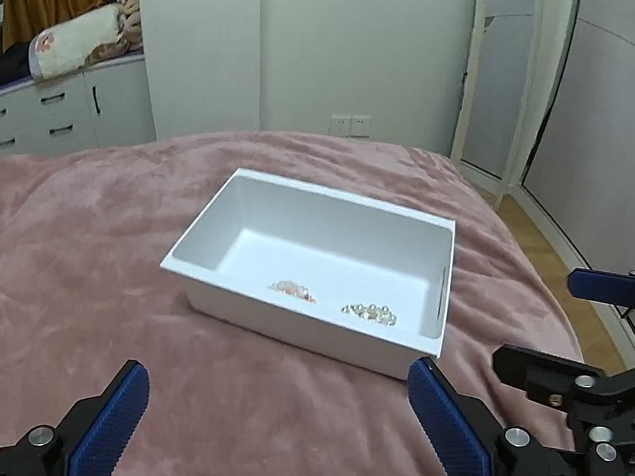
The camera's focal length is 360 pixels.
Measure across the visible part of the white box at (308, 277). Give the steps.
Actual span ≈ 18.8 cm
Endpoints: (290, 343), (334, 189)
Apparent span = √((334 - 290)² + (343 - 189)²) = 160 px
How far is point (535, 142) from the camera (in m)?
1.386
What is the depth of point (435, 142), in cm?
142.6
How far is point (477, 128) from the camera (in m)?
1.555
